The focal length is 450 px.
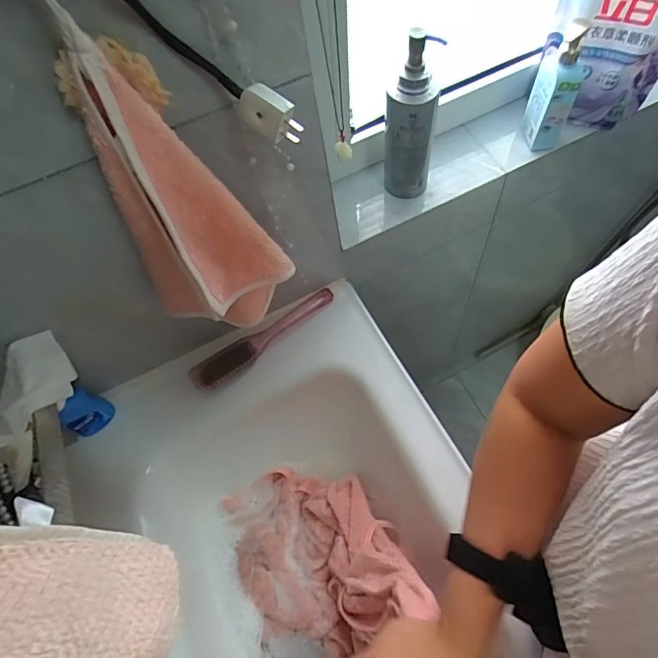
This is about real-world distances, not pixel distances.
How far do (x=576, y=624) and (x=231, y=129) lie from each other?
0.48 m

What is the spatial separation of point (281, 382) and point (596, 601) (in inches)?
18.48

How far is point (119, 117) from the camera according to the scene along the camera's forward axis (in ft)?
1.02

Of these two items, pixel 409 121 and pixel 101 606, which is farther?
pixel 409 121

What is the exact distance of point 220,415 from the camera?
27.53 inches

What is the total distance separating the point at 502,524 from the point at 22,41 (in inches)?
19.20

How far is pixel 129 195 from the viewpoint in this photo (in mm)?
378

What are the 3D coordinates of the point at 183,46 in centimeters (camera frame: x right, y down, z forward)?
(-10.9, -21.4, 33.0)

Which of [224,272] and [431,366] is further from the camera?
[431,366]

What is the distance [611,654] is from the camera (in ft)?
0.95

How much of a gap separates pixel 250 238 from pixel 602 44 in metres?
0.60

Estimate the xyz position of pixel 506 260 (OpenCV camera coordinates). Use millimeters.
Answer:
(414, -164, 1017)

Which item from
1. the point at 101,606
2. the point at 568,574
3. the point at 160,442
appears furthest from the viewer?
the point at 160,442

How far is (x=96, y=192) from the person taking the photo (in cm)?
40.9

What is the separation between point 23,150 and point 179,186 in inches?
4.51

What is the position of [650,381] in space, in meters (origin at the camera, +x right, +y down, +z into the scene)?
(0.193, 0.030, 0.265)

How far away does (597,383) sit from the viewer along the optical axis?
299 millimetres

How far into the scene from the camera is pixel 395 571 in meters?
0.54

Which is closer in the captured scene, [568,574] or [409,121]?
[568,574]

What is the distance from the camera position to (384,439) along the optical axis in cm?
65.4

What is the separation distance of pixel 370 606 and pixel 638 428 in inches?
16.16

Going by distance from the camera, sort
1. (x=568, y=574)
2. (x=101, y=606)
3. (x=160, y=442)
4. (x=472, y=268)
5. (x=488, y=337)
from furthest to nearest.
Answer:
(x=488, y=337)
(x=472, y=268)
(x=160, y=442)
(x=568, y=574)
(x=101, y=606)

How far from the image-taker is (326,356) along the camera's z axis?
2.174 ft
